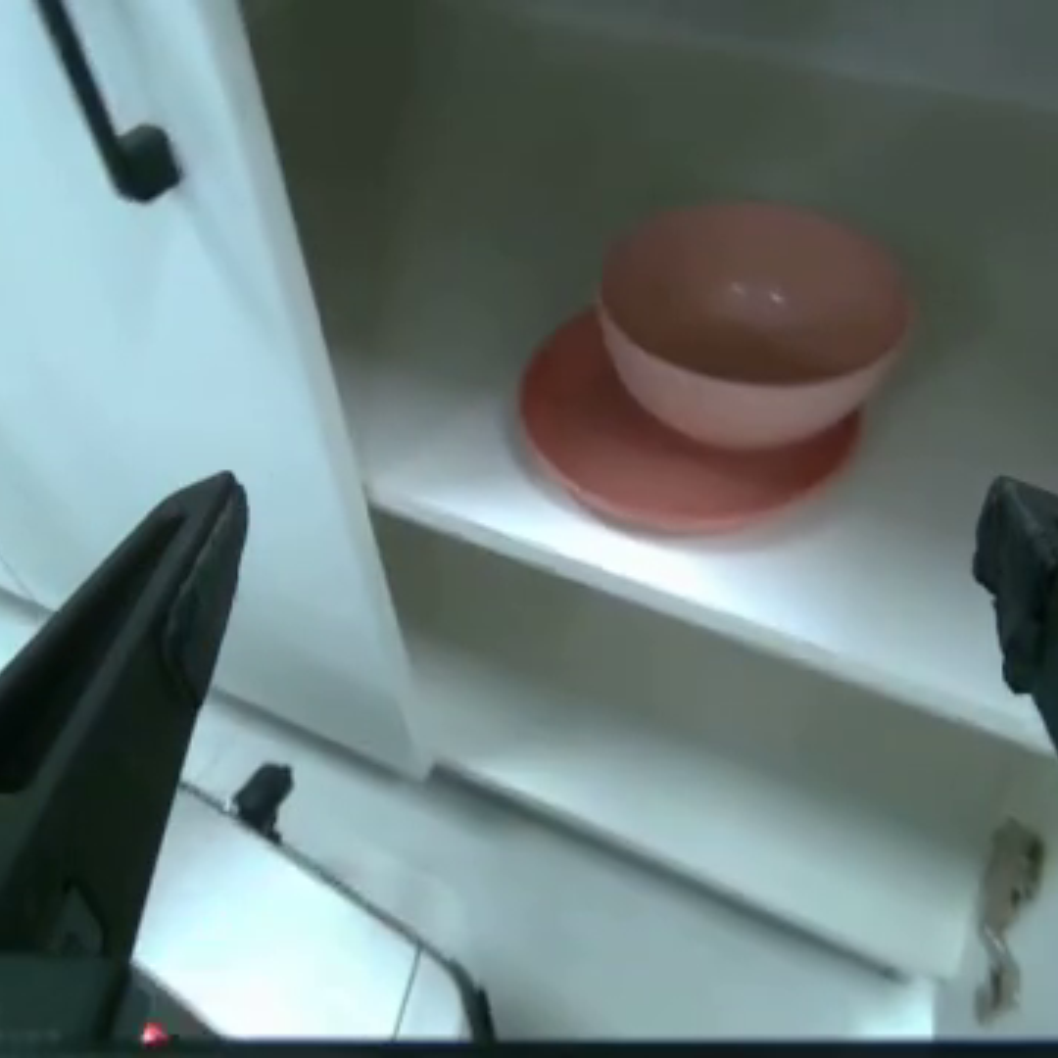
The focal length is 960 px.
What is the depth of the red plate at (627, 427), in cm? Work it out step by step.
Real size ≈ 14.4 cm
Opposite edges: (521, 388), (805, 494)
Size in the image = √((805 − 521)² + (494 − 388)²) = 303 px
Distance = focal length × real size ÷ size in the image = 960 × 14.4 ÷ 303 = 45.6 cm
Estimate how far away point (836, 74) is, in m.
0.64
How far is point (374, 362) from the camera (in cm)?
51.0
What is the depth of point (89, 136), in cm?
30.8
